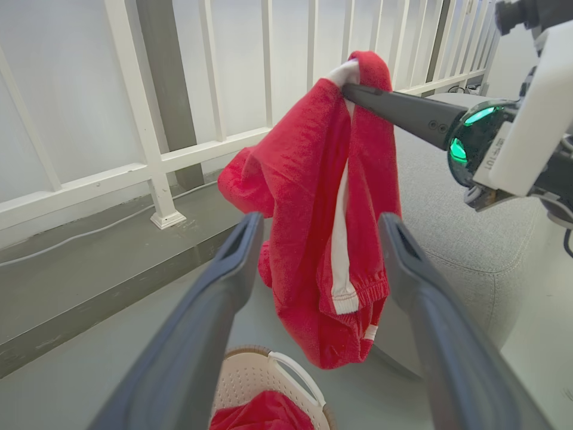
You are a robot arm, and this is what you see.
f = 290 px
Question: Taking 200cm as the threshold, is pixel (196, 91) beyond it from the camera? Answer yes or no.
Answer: No

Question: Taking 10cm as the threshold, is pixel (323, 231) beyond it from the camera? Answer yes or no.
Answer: Yes

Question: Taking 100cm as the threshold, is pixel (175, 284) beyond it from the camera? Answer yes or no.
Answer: No

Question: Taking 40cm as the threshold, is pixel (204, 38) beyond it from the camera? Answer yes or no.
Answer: Yes

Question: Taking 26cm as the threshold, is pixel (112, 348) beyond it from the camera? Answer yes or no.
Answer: Yes

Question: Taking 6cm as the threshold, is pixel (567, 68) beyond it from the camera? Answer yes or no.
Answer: Yes

